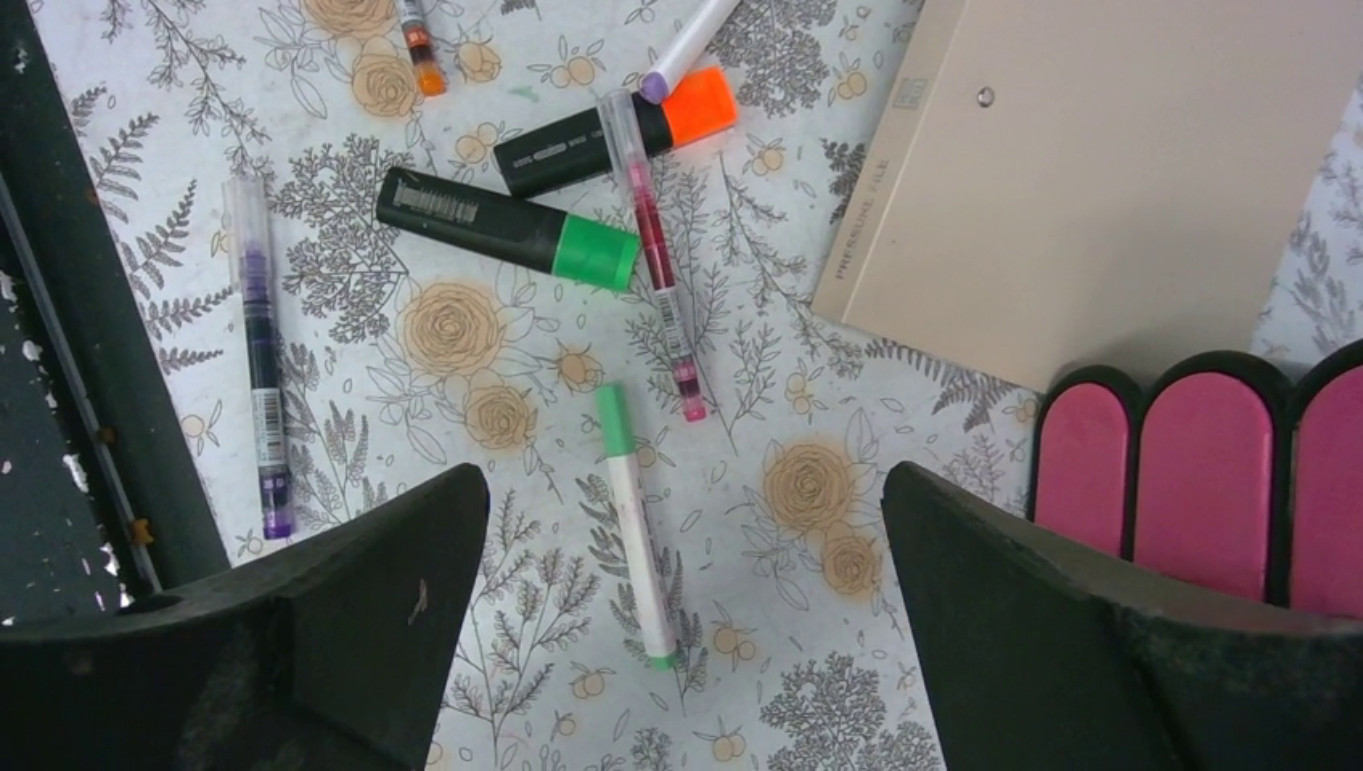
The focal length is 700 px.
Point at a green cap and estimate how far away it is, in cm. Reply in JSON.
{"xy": [598, 249], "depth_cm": 28.7}
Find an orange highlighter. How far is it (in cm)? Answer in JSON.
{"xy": [437, 87], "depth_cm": 28.9}
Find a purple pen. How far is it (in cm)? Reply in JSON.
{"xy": [243, 191], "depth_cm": 26.7}
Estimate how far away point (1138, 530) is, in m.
0.273
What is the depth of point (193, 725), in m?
0.062
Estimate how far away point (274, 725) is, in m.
0.074
